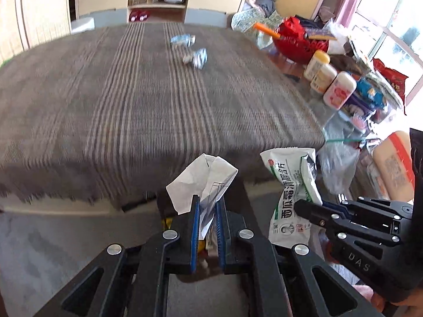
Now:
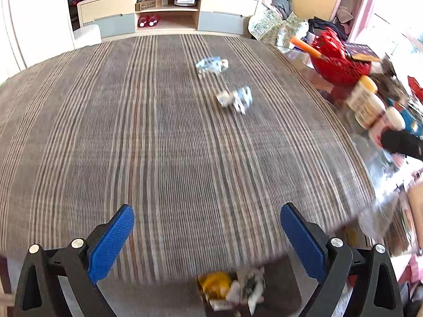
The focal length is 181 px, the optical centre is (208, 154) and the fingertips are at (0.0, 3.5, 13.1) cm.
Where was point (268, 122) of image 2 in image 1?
[220, 74]
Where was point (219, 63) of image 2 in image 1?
[188, 38]
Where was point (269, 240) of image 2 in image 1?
[209, 136]
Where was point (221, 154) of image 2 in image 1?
[179, 87]
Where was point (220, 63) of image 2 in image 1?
[189, 39]
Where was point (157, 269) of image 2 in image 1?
[121, 147]
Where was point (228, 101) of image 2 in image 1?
[189, 59]
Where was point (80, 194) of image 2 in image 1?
[78, 108]
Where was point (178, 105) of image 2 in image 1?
[154, 62]
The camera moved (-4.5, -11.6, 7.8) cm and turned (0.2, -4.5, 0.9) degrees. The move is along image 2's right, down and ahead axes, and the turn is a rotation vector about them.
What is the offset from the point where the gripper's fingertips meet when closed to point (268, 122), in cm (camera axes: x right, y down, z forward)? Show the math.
In image 1: (220, 74)
Lens distortion: too large to triangulate
Depth by eye: about 26.6 cm
Right of the camera: about 9.3 cm
Down from the camera: about -5.0 cm
From the fingertips = (right, down, depth) - fingertips = (9.3, -5.0, 26.6) - (0.0, 3.5, 13.1) = (9.3, -8.5, 13.5) cm
Between the fingers? no
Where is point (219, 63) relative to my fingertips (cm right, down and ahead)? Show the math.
In image 1: (188, 38)
Lens distortion: too large to triangulate
Depth by eye: about 28.4 cm
Right of the camera: about 1.9 cm
Down from the camera: about -15.9 cm
From the fingertips = (right, down, depth) - fingertips = (1.9, -15.9, 28.4) - (0.0, 3.5, 13.1) = (1.9, -19.4, 15.3) cm
Between the fingers? no
